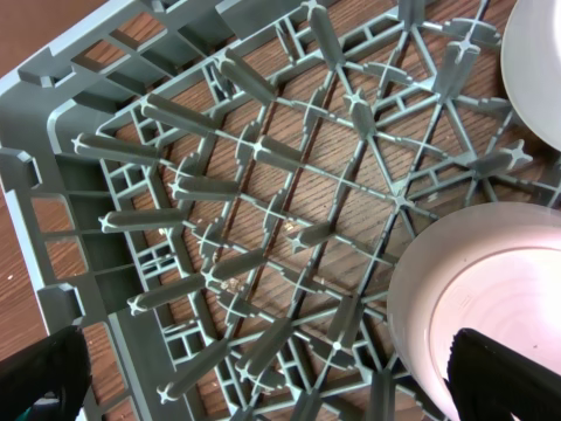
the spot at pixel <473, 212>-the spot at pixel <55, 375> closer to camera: spot at pixel <55, 375>
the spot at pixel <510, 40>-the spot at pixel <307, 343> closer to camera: spot at pixel <510, 40>
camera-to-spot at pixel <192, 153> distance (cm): 28.7
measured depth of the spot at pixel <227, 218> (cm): 29.3
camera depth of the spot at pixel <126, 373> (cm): 26.1
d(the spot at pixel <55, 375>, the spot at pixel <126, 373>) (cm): 20.7
